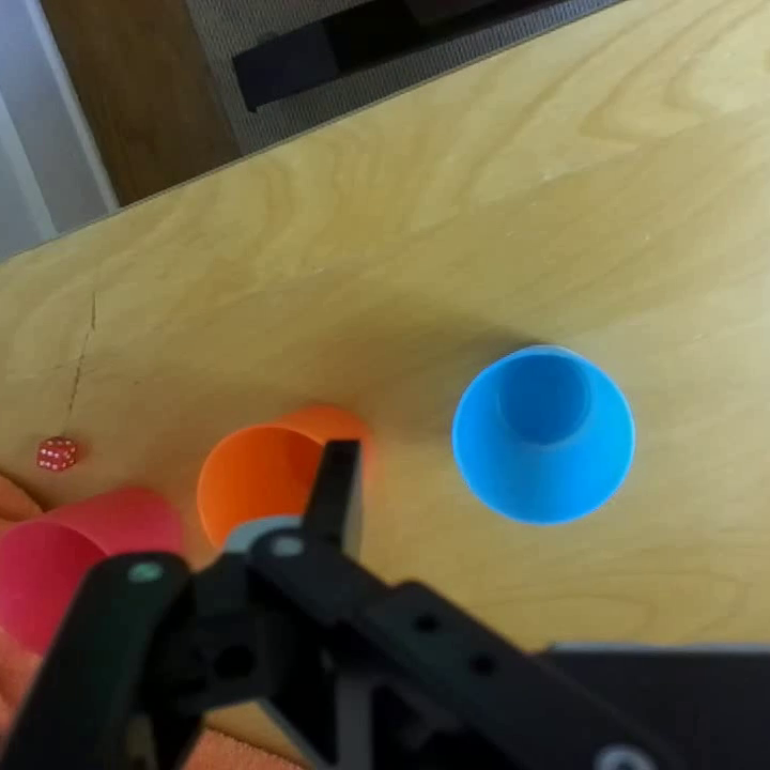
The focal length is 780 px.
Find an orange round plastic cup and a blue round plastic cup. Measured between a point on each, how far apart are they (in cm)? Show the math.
Orange round plastic cup: at (248, 477), depth ~ 39.5 cm
Blue round plastic cup: at (544, 470), depth ~ 38.4 cm
Gap across the image ~ 14.7 cm
Depth gap = 39.5 - 38.4 = 1.1 cm
Distance = sqrt(gap across the image**2 + depth gap**2) = sqrt(14.7**2 + 1.1**2) = 14.7 cm
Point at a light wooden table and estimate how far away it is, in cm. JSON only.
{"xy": [751, 215], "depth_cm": 37.6}
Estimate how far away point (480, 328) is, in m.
0.410
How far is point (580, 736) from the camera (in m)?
0.072
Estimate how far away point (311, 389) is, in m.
0.435
